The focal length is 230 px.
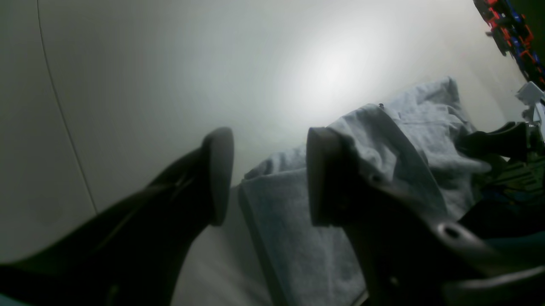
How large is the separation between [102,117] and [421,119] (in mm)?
459

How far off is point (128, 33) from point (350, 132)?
0.961ft

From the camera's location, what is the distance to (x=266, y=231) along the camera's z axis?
243 millimetres

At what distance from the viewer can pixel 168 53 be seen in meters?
0.267

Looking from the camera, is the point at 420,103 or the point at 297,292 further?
the point at 420,103

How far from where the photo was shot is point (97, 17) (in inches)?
9.74

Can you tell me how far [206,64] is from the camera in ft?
0.926

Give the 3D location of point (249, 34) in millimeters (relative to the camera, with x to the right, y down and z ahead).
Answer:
(-38, -169, 323)

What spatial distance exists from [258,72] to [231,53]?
0.041 metres

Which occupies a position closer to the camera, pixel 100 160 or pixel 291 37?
pixel 100 160

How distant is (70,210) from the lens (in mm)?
193

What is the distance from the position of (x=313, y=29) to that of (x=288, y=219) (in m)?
0.307

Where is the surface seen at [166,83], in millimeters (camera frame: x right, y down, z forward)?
(-123, -80, 256)

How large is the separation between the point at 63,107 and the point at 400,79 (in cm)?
48.9

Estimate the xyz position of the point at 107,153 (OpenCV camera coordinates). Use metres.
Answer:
(-0.159, -0.002, 0.216)

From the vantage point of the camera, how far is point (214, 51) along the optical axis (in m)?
0.292

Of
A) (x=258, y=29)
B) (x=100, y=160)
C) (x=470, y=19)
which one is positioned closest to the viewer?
(x=100, y=160)

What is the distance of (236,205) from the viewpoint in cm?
24.4

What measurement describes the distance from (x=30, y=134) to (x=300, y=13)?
37.6 cm

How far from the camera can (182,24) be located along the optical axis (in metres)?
0.285

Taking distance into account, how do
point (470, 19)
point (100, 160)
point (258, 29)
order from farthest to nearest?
point (470, 19)
point (258, 29)
point (100, 160)

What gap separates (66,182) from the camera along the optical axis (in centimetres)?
19.7

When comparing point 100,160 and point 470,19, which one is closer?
point 100,160
